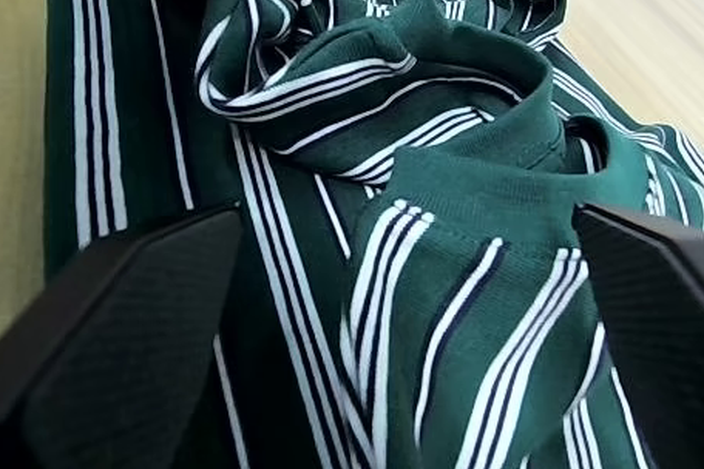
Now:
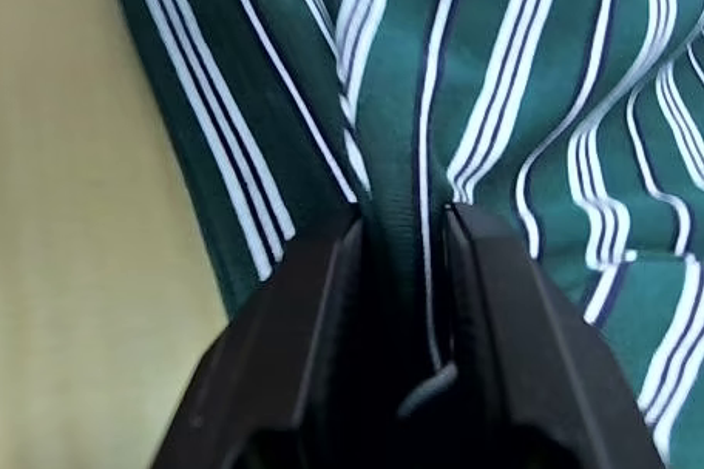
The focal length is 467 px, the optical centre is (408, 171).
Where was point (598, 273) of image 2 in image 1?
out of view
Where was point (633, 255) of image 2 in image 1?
out of view
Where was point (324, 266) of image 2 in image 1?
on the gripper
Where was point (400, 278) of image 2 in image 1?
out of view
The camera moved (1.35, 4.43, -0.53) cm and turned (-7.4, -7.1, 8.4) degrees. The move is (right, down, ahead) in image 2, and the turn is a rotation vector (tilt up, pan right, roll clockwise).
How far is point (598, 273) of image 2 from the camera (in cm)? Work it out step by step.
Match in image 1: out of view, so can't triangulate
Estimated depth ≈ 10.9 cm
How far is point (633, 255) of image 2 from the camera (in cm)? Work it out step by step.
Match in image 1: out of view, so can't triangulate
Estimated depth ≈ 11.6 cm
